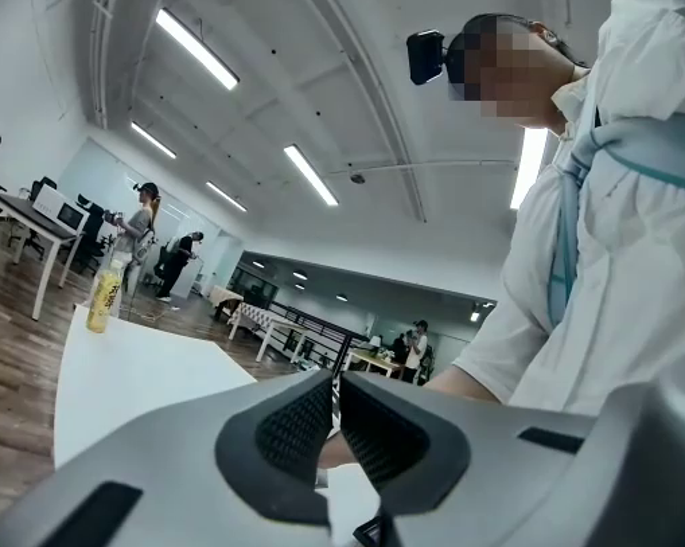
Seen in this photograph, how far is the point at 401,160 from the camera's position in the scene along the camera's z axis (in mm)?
2573

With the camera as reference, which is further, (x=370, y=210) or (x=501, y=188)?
(x=370, y=210)

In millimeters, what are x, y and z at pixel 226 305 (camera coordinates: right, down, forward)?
(-2976, 832, 4764)

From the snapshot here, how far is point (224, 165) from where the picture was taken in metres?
4.455

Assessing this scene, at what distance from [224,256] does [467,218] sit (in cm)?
643.6

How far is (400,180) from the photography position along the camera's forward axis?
295.7 cm

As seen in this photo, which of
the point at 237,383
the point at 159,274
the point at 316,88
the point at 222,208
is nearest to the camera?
the point at 237,383

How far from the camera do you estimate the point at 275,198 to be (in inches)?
205.27

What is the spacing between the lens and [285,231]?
5.523 m

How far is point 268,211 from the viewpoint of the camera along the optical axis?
242.70 inches

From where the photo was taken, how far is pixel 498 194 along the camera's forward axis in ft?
7.973

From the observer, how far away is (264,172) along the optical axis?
4.335 meters

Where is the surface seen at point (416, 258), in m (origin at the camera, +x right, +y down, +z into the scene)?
(1.336, -0.269, 3.559)

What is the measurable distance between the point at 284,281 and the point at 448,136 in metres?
5.696

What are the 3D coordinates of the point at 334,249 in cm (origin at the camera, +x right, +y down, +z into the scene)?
(-18.0, -54.4, 450.9)

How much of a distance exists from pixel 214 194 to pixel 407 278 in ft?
18.356

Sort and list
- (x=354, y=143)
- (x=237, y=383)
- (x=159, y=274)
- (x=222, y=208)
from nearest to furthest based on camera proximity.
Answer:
1. (x=237, y=383)
2. (x=354, y=143)
3. (x=159, y=274)
4. (x=222, y=208)

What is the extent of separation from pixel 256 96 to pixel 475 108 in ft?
9.924

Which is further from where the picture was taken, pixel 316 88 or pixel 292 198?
pixel 292 198

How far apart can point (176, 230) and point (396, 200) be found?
17.758ft

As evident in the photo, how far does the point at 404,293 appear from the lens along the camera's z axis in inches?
201.78

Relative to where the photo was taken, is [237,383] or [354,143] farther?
[354,143]

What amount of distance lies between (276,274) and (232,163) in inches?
140.02
